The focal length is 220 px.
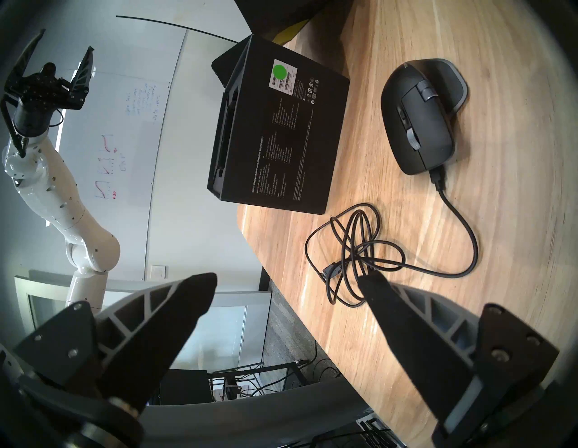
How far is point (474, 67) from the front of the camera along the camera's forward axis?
0.486 ft

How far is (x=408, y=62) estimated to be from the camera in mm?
177

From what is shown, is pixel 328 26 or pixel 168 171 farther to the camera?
pixel 168 171

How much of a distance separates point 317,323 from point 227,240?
1.94 metres

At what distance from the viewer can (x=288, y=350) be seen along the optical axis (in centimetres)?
184.9

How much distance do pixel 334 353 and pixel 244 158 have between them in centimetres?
27.6

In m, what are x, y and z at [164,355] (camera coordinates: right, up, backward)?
(-0.043, -0.048, -0.068)

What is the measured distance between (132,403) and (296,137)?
294 millimetres

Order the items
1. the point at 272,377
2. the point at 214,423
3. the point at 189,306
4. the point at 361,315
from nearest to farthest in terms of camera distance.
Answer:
the point at 189,306 < the point at 361,315 < the point at 214,423 < the point at 272,377

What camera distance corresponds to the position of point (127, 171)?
1.71m

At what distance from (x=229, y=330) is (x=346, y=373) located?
2322 millimetres

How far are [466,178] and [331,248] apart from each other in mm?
186

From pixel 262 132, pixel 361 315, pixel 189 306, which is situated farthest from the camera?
pixel 262 132

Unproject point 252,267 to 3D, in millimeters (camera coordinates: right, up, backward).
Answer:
(-360, -529, -2297)

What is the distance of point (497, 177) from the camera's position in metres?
0.14

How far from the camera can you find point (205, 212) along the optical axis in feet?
6.66

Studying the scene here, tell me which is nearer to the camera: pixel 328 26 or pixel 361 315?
pixel 361 315

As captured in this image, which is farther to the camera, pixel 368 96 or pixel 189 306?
pixel 368 96

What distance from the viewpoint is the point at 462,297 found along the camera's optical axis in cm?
15.1

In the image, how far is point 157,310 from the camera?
0.222 ft

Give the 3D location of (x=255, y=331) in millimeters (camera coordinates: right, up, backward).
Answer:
(-334, -1254, -2321)

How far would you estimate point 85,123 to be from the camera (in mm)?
1508

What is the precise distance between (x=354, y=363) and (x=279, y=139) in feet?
0.95
